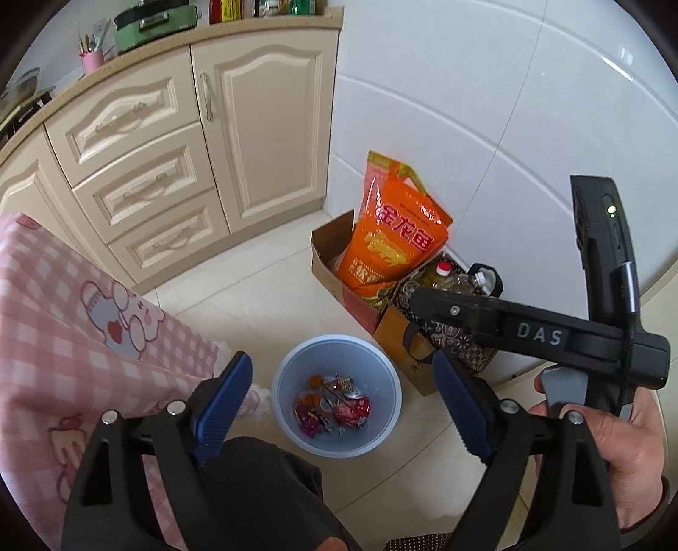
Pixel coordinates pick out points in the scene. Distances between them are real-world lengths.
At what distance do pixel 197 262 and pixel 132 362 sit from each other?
2.850 ft

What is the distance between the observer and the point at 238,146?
636mm

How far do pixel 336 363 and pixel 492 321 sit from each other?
547mm

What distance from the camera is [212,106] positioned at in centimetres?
49.1

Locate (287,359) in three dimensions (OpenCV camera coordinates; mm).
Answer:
(-103, 145, 483)

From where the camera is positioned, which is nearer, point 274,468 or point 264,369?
point 274,468

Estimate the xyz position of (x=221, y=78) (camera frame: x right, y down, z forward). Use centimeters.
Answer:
(-29.5, -50.8, 44.3)

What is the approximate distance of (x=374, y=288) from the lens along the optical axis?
2.461 ft

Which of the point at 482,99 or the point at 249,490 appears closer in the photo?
the point at 249,490

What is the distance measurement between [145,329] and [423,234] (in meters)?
0.602

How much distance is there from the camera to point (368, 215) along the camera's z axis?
26.73 inches

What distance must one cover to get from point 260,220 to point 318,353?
590mm

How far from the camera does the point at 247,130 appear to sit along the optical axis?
2.006ft

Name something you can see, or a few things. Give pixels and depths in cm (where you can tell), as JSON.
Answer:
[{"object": "pink checked cloth", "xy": [64, 339]}, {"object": "pale blue bin", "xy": [382, 384], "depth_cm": 53.9}, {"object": "orange bag", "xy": [394, 242], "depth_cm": 66.6}, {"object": "cardboard box", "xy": [331, 279], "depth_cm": 75.9}]

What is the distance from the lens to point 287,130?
0.690 meters

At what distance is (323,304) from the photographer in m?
0.862

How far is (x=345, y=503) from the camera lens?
0.524 m

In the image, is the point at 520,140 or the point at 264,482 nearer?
the point at 264,482
